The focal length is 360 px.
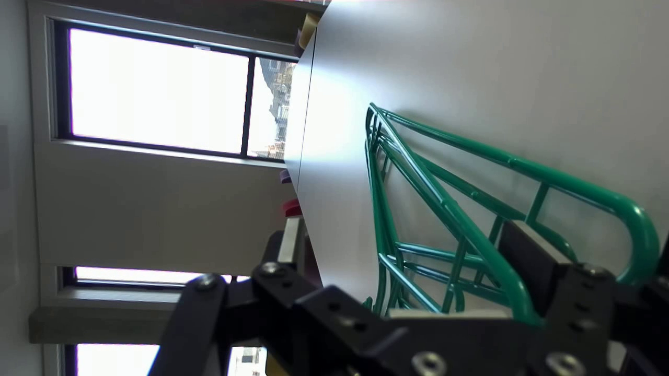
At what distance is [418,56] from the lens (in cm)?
41.6

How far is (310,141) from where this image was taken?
1.336 metres

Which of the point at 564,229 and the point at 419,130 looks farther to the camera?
the point at 419,130

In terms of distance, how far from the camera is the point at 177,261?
3.458m

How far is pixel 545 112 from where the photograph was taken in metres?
0.219

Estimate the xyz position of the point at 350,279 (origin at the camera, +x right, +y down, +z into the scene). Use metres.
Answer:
(0.037, 0.153, 0.598)

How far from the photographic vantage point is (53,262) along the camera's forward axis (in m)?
3.273

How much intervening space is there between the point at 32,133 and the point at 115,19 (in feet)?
3.927

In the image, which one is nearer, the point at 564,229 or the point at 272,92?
the point at 564,229

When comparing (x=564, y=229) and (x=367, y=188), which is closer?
(x=564, y=229)

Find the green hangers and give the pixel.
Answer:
[454, 215]

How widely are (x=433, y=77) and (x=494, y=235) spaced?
205mm

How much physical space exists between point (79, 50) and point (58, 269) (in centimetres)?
202.0

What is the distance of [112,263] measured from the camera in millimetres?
3363

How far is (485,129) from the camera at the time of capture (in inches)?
10.92

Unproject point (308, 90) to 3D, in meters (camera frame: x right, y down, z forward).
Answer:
(-0.094, -0.434, 1.601)

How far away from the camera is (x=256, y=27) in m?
3.004

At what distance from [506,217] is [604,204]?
0.065 m
